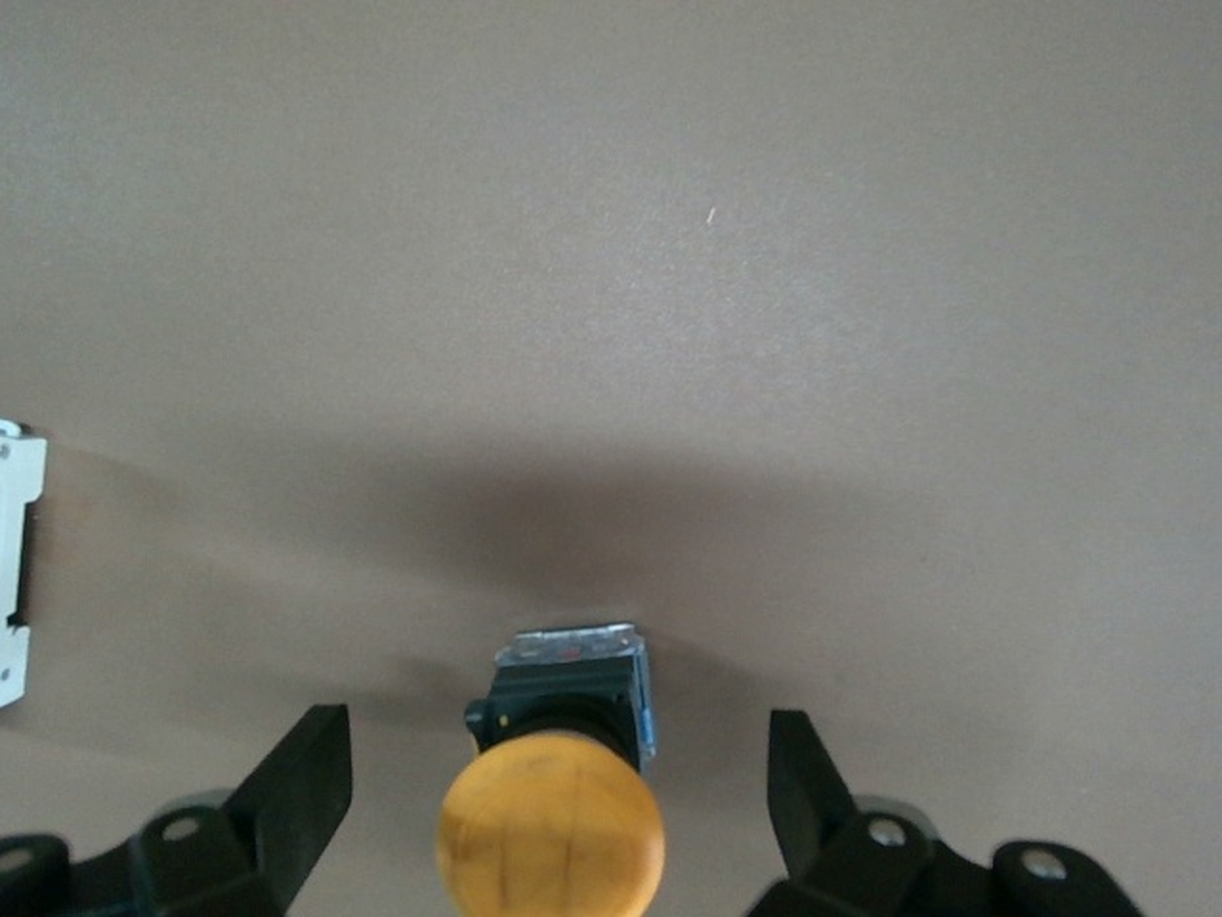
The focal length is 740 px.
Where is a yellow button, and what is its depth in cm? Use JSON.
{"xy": [548, 831], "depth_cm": 12.2}
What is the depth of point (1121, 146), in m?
0.183
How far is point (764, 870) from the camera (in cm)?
20.3
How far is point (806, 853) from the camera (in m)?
0.119
